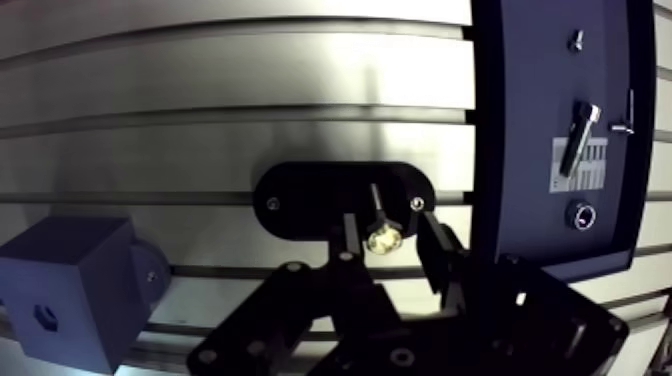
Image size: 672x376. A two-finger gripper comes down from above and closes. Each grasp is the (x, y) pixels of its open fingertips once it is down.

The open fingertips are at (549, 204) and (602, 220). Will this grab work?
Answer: Yes

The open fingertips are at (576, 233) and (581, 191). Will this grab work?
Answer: Yes

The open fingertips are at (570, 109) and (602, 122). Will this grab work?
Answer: Yes

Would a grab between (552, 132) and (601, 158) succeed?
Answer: Yes

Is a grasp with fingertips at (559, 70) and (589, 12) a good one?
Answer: Yes

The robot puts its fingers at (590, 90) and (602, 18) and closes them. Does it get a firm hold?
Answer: No

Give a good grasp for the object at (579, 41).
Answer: [[557, 31], [590, 50]]

